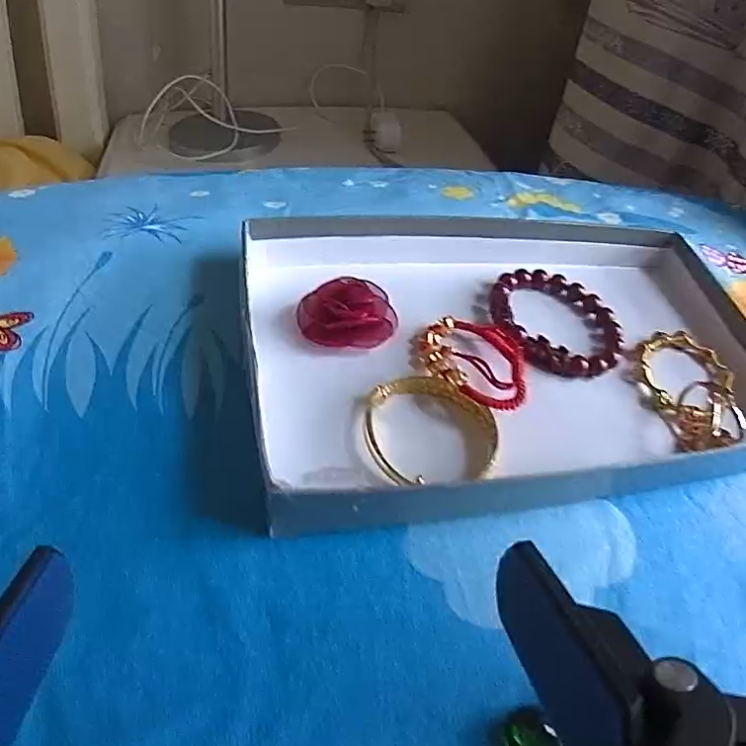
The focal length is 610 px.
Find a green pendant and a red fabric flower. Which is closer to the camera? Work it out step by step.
Green pendant: pixel (526, 735), depth ≈ 17.1 cm
Red fabric flower: pixel (345, 311), depth ≈ 27.8 cm
Compare the depths: 17.1 < 27.8
Closer: green pendant
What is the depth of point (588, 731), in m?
0.069
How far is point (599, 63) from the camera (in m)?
0.568
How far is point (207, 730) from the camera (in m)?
0.178
